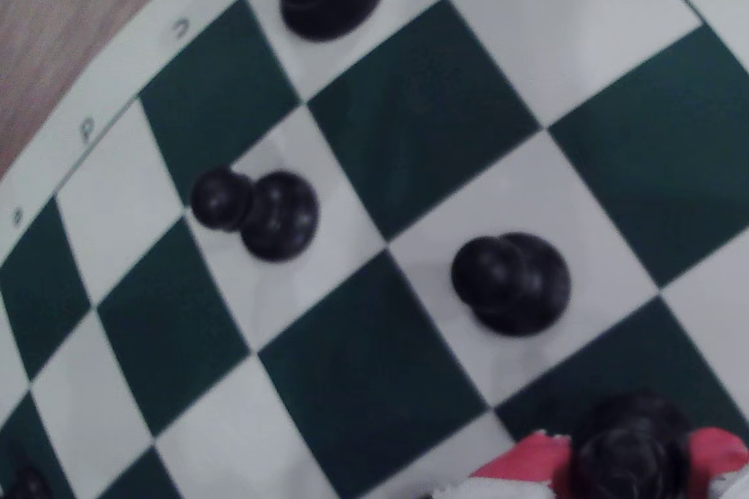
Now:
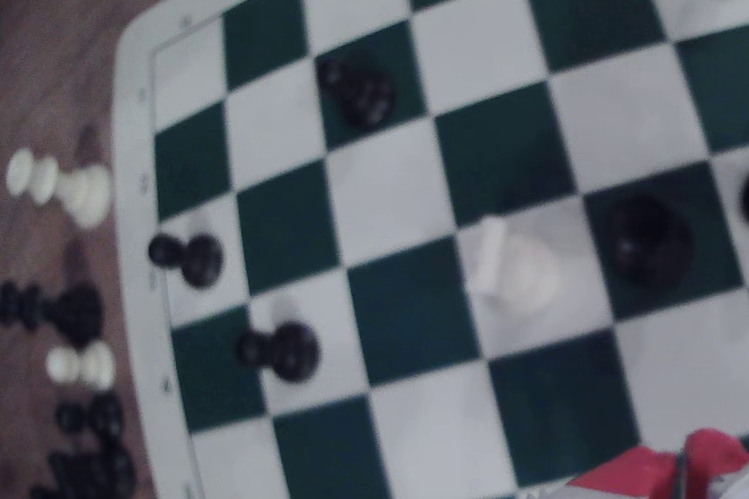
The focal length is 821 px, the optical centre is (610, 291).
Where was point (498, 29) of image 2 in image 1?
[91, 389]
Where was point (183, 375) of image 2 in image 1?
out of view
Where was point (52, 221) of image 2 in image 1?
out of view
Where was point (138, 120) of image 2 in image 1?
out of view
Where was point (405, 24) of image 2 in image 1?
[25, 400]
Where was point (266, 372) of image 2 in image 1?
out of view
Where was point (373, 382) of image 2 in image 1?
out of view
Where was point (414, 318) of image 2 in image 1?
out of view
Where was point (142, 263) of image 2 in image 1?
out of view
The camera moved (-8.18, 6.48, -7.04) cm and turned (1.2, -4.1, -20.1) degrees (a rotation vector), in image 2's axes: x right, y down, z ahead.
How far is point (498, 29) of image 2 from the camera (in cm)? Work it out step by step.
Same point in image 1: (91, 389)
Lens distortion: too large to triangulate
Estimated depth ~ 23.8 cm
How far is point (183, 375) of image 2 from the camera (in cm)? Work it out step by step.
Same point in image 1: out of view, so can't triangulate
Estimated depth ~ 24.0 cm
